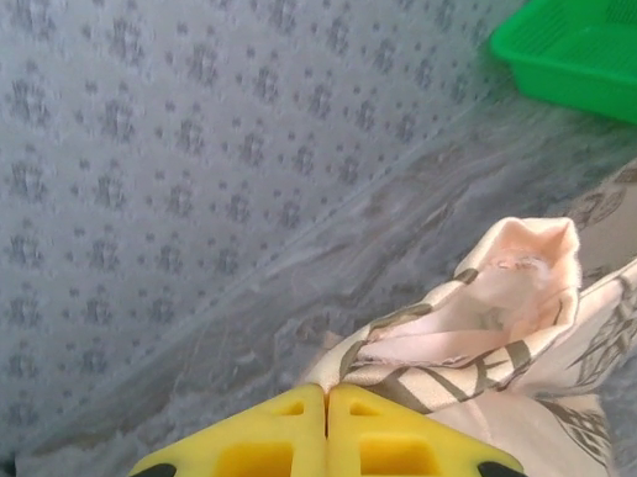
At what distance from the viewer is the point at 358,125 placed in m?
0.715

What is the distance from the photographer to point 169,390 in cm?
64.3

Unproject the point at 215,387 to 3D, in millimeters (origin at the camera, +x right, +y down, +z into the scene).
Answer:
(-132, 191, 620)

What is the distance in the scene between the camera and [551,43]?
795 millimetres

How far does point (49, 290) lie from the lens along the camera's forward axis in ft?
1.950

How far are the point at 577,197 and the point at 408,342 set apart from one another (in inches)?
23.79

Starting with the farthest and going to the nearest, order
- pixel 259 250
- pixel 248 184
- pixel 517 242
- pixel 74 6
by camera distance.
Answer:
1. pixel 259 250
2. pixel 248 184
3. pixel 74 6
4. pixel 517 242

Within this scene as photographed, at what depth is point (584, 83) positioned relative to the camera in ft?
2.078

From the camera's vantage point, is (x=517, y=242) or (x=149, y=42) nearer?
(x=517, y=242)

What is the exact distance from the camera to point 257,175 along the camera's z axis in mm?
667

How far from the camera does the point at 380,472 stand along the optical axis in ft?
0.238

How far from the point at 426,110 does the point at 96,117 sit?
48.8 cm

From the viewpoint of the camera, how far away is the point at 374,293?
2.057 ft

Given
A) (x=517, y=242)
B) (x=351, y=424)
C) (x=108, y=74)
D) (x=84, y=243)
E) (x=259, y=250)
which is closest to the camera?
(x=351, y=424)

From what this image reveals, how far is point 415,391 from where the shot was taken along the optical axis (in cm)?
9.4

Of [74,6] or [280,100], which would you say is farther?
[280,100]

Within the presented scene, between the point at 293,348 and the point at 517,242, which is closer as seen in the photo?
the point at 517,242

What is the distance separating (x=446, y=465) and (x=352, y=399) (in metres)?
0.023

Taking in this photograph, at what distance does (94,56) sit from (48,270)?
0.262 m

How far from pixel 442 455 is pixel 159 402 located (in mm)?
640

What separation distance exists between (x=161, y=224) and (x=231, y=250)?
0.382 ft

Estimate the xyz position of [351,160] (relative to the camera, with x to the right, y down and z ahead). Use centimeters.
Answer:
(5.0, -11.9, 74.2)

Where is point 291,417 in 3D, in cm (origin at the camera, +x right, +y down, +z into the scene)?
(-0.4, 2.8, 7.7)
